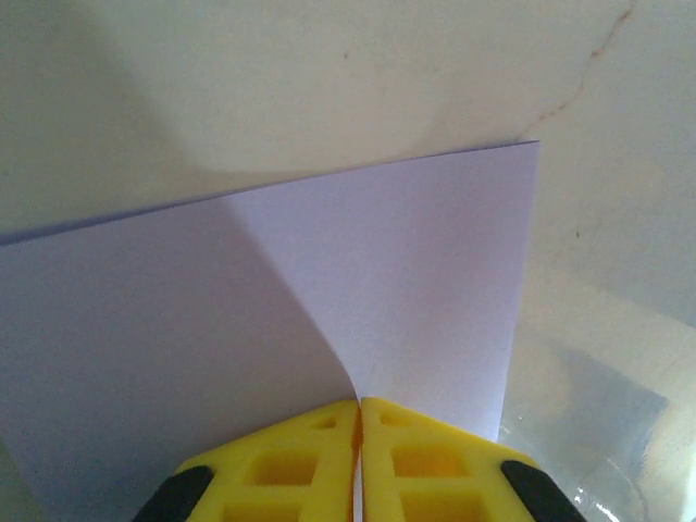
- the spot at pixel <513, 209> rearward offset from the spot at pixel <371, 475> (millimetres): 36
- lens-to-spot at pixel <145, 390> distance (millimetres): 66
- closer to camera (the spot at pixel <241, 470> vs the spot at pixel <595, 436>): spot at pixel <241, 470>
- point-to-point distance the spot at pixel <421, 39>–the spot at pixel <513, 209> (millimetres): 45
